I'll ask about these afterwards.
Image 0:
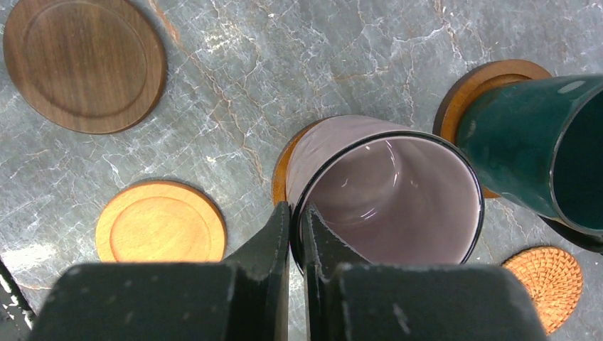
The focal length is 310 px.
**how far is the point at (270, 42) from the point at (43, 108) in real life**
Straight line: 14.9 cm.

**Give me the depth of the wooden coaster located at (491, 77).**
Its depth is about 22.6 cm.

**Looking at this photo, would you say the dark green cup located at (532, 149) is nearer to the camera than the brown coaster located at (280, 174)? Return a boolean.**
true

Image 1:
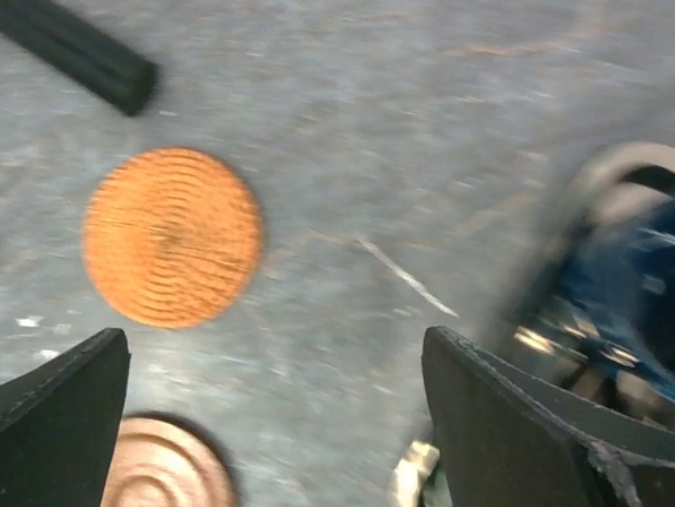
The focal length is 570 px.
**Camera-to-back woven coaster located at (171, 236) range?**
Roughly 33.0 cm.

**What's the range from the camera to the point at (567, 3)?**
Around 34.3 cm.

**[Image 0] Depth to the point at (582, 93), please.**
Maybe 15.4 cm.

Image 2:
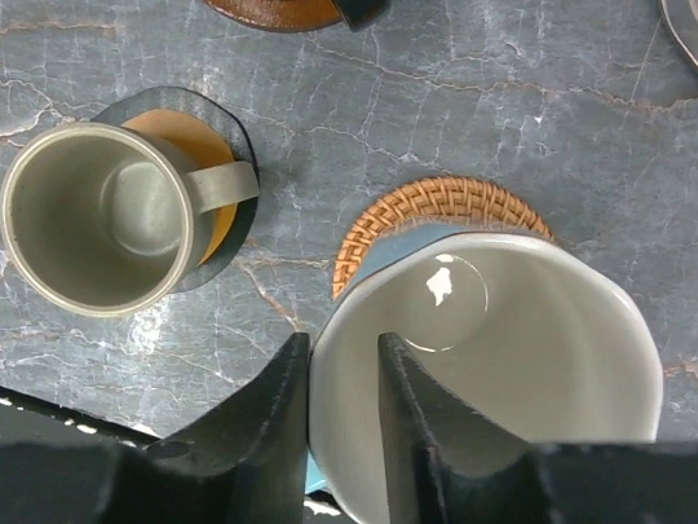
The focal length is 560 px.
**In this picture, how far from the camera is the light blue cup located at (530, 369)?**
Close to 17.9 cm.

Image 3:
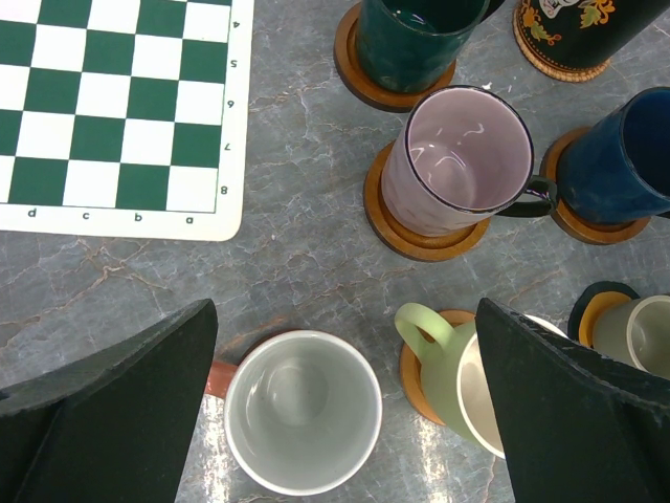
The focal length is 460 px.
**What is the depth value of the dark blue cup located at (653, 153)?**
Close to 36.6 cm.

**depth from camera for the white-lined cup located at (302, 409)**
About 32.5 cm.

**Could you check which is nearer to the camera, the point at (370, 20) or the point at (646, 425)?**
Looks like the point at (646, 425).

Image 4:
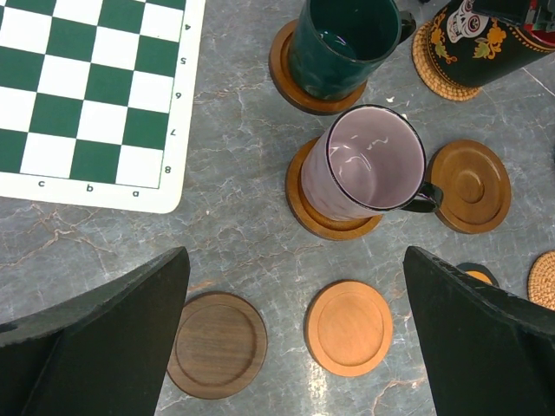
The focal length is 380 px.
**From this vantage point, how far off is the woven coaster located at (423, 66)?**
Its depth is about 43.3 cm.

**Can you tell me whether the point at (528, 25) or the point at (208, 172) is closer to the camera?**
Pretty sure it's the point at (528, 25).

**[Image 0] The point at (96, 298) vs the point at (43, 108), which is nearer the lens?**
the point at (96, 298)

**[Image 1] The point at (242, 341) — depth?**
Looks like 32.9 cm.

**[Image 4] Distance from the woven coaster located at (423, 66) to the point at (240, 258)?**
Approximately 30.9 cm.

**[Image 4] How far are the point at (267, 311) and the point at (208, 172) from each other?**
They're about 14.2 cm apart.

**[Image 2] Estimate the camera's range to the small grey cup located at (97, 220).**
It's about 23.1 cm away.

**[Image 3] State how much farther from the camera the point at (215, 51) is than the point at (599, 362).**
Something like 29.2 cm.

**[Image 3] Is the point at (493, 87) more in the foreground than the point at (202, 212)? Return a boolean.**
false

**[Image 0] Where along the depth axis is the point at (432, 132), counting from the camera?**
It's 24.1 cm away.

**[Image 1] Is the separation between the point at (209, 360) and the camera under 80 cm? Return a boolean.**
true

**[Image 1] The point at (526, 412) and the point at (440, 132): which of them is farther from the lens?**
The point at (440, 132) is deeper.

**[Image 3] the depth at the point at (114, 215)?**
I'd say 34.6 cm.

